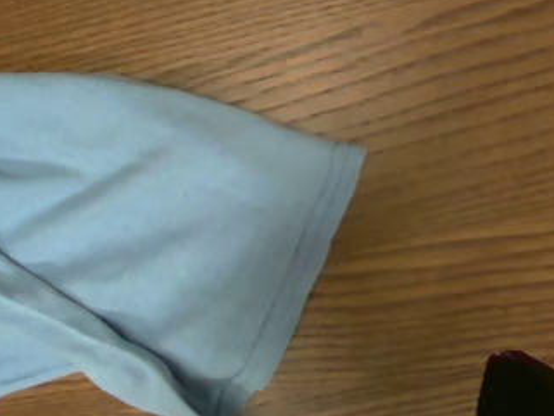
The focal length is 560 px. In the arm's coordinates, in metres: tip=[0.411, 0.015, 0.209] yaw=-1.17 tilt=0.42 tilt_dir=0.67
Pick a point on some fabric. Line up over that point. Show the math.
Fabric: pixel (68, 225)
Going straight down, the gripper lands at: (274, 226)
Gap right in the image ≈ -0.120 m
Gap up in the image ≈ -0.002 m
Image right, in the arm's axes = (cos(yaw), sin(yaw)) = (cos(-1.17), sin(-1.17)) = (0.390, -0.921)
Image up, in the arm's axes = (-sin(yaw), cos(yaw)) = (0.921, 0.390)
Move = gap right × image right + gap up × image up = -0.120 × (0.390, -0.921) + (-0.002) × (0.921, 0.390) = (-0.049, 0.110) m
Goal = tip + move = (0.411, 0.015) + (-0.049, 0.110) = (0.362, 0.125) m
Distance to move = √((-0.049)² + 0.110²) = 0.120 m
Lined up to begin with (within 0.02 m)? 0.120 ≥ 0.02, so no
